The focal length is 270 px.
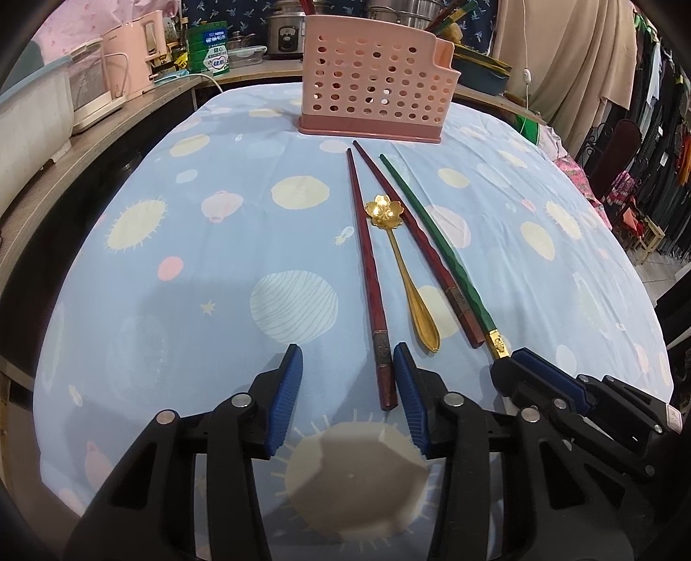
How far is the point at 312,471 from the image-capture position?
92 millimetres

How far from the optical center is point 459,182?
0.783 ft

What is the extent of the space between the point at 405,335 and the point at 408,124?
0.26m

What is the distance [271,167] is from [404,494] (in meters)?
0.26

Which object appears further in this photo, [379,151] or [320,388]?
[379,151]

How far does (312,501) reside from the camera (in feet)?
0.27

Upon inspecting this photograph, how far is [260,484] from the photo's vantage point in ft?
0.28

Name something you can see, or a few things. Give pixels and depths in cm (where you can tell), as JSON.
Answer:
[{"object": "light blue cloth", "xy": [194, 259], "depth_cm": 15.2}, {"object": "pink kettle", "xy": [138, 56]}, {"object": "gold flower-headed spoon", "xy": [400, 259], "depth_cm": 16.9}, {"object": "wooden shelf", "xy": [87, 143]}, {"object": "green chopstick", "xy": [436, 242], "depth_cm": 18.2}, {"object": "pink perforated utensil basket", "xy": [376, 82], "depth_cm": 22.8}]

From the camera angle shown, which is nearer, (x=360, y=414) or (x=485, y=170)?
(x=360, y=414)

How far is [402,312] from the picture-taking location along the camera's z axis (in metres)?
0.14

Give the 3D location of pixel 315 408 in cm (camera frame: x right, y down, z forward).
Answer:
(-1.4, 5.8, 11.0)

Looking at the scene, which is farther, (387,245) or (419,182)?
(419,182)

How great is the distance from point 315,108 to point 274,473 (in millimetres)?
321

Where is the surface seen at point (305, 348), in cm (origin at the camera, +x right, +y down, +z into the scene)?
(-2.0, 3.4, 12.7)

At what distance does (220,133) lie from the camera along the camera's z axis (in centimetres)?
26.5

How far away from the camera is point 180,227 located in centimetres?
16.9

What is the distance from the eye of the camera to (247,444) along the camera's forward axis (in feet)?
0.20

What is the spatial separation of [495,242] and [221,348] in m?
0.21
